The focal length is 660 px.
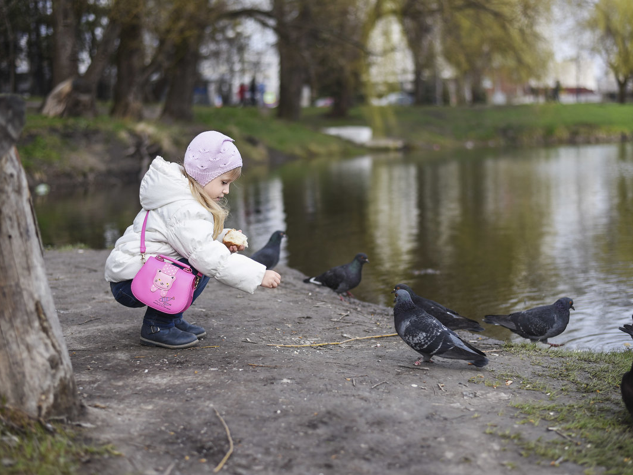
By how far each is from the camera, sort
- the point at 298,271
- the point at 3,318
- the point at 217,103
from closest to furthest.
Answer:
1. the point at 3,318
2. the point at 298,271
3. the point at 217,103

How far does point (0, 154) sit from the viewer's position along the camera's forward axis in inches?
114

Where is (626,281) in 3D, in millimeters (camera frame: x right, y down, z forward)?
(3960, 560, 8427)

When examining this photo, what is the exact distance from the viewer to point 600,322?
6.90 m

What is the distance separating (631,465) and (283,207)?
13.6 m

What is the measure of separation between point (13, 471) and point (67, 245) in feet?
28.9

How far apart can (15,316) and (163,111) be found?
92.2 ft

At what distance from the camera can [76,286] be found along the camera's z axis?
7.33m

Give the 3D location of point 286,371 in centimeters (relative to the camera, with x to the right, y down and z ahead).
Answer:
(-20, 88, 436)

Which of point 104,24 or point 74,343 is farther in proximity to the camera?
point 104,24

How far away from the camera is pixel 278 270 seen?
9288 mm

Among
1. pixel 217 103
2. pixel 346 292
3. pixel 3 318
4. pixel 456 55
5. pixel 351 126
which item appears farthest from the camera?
pixel 217 103

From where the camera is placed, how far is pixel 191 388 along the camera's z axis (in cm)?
396

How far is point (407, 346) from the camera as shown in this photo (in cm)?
567

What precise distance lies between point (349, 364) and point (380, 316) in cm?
233

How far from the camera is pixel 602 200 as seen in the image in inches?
629

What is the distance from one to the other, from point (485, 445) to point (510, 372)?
4.89ft

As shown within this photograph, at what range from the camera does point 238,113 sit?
36.5 meters

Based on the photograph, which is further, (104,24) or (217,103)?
(217,103)

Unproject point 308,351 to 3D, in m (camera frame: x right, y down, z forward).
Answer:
(-0.06, 0.88, 5.09)

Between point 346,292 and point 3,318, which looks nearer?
point 3,318

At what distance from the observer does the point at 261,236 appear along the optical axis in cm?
1233

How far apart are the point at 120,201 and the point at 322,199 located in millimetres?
5651
